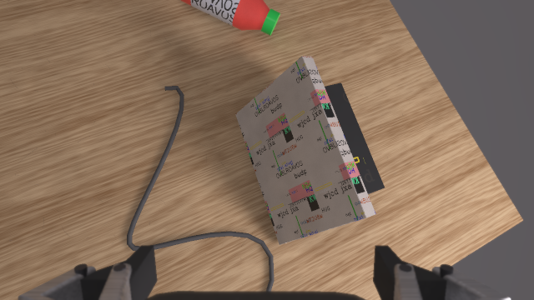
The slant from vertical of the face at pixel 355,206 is 25 degrees.
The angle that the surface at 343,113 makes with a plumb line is 90 degrees.
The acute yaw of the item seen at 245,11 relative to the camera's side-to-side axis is 23 degrees.
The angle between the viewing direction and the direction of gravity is 21 degrees.
